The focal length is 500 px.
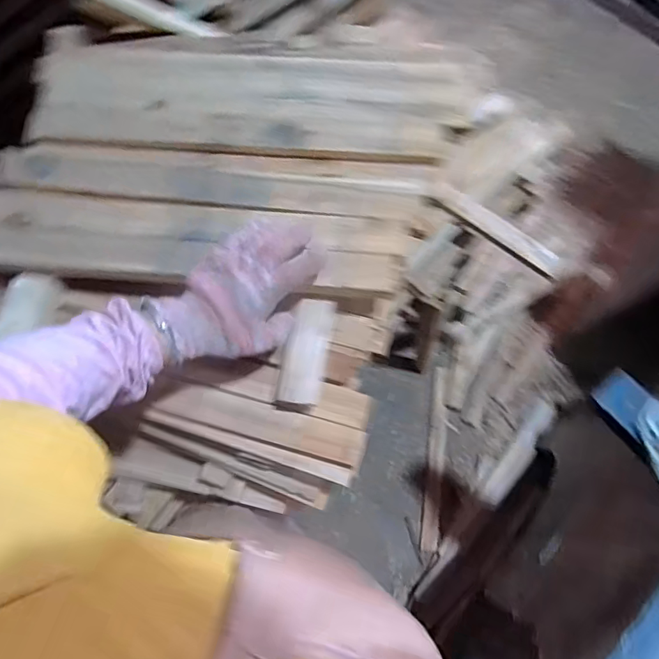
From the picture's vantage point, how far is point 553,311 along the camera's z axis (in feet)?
4.66

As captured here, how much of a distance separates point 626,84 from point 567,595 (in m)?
1.95

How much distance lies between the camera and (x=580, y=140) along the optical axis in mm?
1724

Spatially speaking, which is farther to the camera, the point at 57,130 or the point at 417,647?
the point at 57,130

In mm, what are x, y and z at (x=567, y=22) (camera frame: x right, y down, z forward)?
(929, -1199, 1949)

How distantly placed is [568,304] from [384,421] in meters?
0.60

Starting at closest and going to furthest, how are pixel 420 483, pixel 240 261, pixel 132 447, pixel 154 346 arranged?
1. pixel 154 346
2. pixel 240 261
3. pixel 132 447
4. pixel 420 483

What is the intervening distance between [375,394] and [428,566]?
0.45m

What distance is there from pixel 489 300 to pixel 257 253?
3.463 ft

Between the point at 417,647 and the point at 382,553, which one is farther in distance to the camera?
the point at 382,553

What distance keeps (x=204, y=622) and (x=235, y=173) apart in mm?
497

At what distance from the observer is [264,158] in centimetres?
59.0

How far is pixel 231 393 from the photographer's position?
586 millimetres

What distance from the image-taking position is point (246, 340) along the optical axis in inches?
19.19

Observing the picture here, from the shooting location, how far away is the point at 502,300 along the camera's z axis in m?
1.42

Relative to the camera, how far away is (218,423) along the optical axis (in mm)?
587

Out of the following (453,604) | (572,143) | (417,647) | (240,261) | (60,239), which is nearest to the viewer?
(417,647)

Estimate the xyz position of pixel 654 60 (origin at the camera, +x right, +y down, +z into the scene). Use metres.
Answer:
(1.181, -0.975, 1.811)

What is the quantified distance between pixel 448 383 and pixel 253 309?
3.352 ft

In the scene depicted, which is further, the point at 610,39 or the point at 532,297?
the point at 610,39

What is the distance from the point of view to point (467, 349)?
1406 mm

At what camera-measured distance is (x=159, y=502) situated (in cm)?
79.5

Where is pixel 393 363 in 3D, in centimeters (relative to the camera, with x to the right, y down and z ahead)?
(18.1, 9.5, 141.0)
